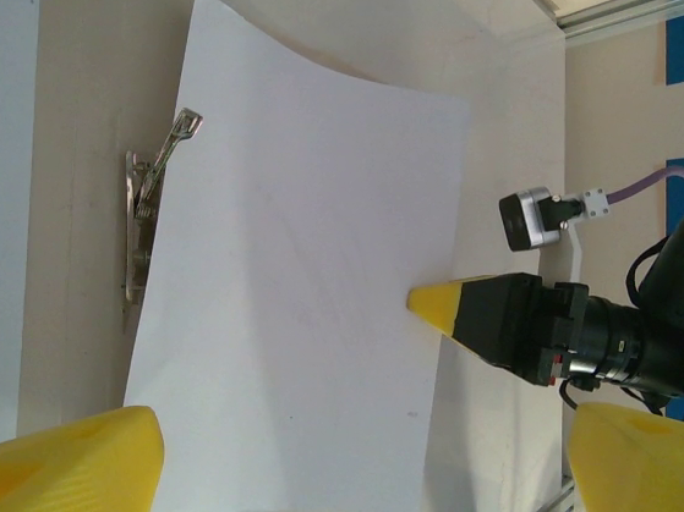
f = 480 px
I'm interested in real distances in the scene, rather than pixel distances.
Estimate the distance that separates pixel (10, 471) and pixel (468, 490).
21.1 inches

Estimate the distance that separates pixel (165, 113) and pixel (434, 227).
7.7 inches

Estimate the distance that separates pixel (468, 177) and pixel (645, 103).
15.5 inches

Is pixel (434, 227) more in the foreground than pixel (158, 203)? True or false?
false

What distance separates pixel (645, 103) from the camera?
27.6 inches

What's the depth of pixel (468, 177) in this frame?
20.6 inches

